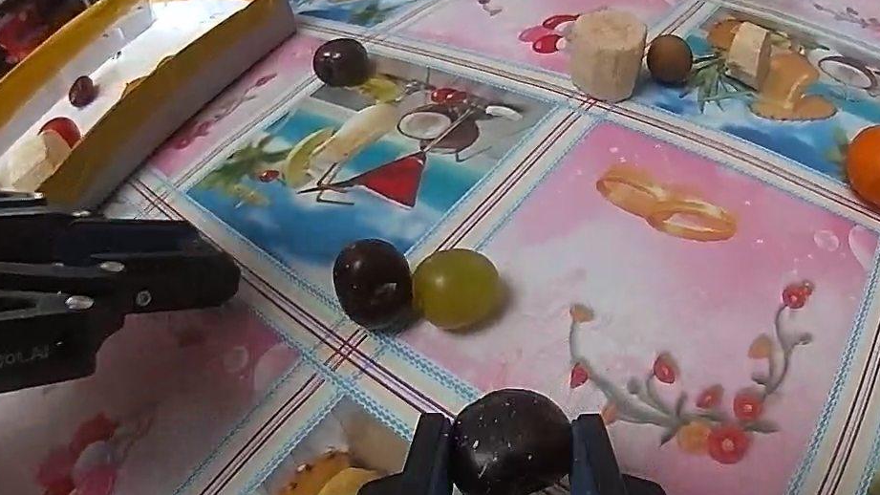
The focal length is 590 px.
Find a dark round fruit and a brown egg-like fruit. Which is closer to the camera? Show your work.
Dark round fruit: at (510, 441), depth ≈ 11.1 cm
Brown egg-like fruit: at (670, 61), depth ≈ 23.7 cm
Comparison: 11.1 < 23.7
Closer: dark round fruit
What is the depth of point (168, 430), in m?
0.165
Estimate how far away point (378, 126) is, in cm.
25.3
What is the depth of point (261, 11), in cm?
29.6
